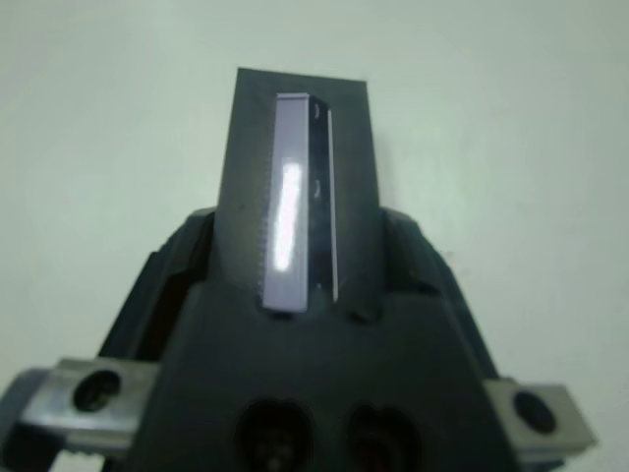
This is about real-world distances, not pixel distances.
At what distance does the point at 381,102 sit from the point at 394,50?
0.106 ft

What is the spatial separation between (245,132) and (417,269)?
74 millimetres

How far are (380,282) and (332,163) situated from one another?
1.70 inches

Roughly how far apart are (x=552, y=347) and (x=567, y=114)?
0.306 feet

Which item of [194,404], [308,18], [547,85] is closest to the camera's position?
[194,404]

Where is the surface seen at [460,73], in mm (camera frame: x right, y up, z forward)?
(75, 75, 132)

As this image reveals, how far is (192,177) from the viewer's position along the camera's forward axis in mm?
145

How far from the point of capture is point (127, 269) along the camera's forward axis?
135mm

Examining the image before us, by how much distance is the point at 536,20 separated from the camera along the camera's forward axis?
0.445 feet

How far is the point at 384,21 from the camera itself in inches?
5.99

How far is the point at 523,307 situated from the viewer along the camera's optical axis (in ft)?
0.322

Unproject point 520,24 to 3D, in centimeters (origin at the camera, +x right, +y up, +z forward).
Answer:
(10.8, 10.3, 13.6)

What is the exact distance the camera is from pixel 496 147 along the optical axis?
11.7 cm

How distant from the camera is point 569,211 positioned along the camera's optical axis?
0.339 ft

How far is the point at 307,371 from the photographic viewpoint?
4.6 cm

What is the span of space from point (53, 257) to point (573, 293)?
222 mm

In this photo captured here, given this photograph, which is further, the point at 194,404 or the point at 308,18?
the point at 308,18

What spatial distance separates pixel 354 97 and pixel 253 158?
47 mm

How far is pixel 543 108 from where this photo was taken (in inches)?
4.68

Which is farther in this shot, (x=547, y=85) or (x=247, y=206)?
(x=547, y=85)

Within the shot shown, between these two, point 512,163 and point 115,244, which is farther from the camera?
point 115,244

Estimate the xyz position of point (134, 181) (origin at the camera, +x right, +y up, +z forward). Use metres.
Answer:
(-0.085, 0.029, 0.151)

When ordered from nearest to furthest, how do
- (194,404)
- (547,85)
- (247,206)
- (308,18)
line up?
(194,404), (247,206), (547,85), (308,18)
